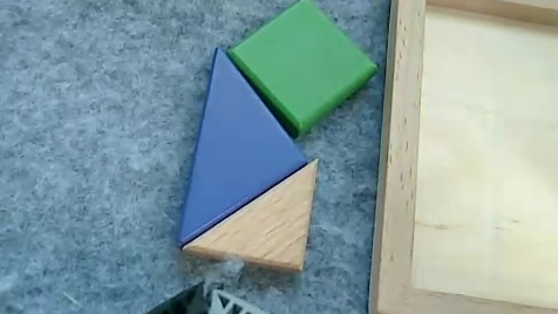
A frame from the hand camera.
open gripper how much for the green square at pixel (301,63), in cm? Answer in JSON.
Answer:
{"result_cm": 3.3}
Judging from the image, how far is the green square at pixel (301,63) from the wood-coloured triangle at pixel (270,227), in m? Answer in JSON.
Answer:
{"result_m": 0.052}
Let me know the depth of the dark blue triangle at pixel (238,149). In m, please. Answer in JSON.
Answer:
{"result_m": 0.152}
